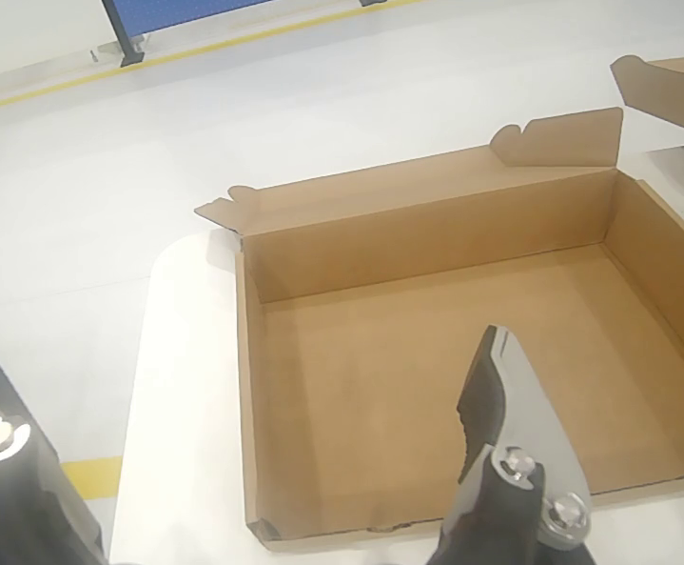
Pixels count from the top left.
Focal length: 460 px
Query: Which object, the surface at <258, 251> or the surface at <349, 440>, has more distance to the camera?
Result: The surface at <258, 251>.
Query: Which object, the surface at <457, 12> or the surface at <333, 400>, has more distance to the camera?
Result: The surface at <457, 12>.
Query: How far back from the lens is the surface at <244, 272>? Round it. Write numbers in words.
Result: Thirty-five centimetres.
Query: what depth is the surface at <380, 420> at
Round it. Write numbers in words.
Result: Thirty-three centimetres.
